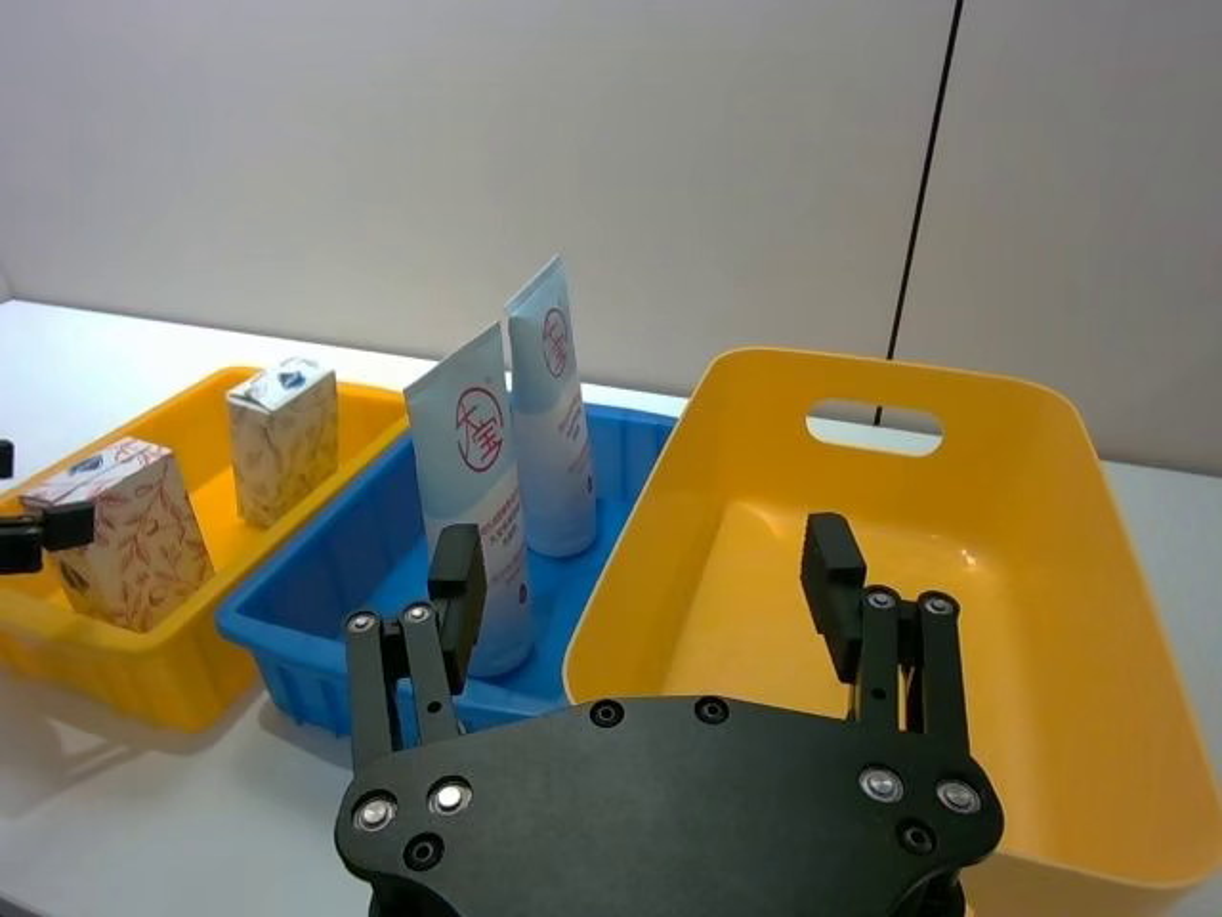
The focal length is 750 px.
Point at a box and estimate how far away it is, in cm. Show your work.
Location: (287, 409)
Edge pixels: (231, 446), (337, 437)
Span in the image = sqrt((337 - 231)**2 + (446 - 437)**2) = 106 px
Physical span ~ 6.5 cm
Depth = focal length * physical span / span in the image = 750 * 6.5 / 106 = 46.0 cm
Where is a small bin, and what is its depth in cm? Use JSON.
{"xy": [172, 677], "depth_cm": 33.7}
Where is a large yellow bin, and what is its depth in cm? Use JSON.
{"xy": [1003, 520], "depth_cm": 44.7}
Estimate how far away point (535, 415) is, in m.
0.400
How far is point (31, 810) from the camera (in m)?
0.333
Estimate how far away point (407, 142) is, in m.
0.610
